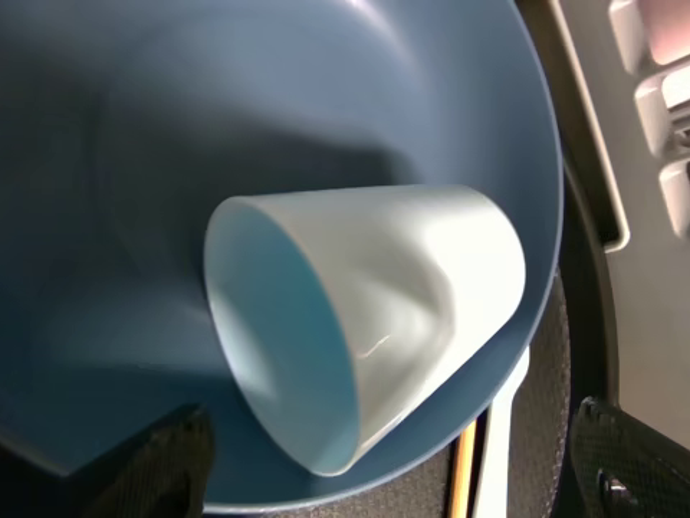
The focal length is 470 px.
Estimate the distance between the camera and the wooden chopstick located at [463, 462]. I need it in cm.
About 20.0 cm from the camera.

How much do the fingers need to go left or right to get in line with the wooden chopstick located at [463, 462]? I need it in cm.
Looks like 3.0 cm right.

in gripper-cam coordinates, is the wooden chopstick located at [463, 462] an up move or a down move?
Down, in its own frame.

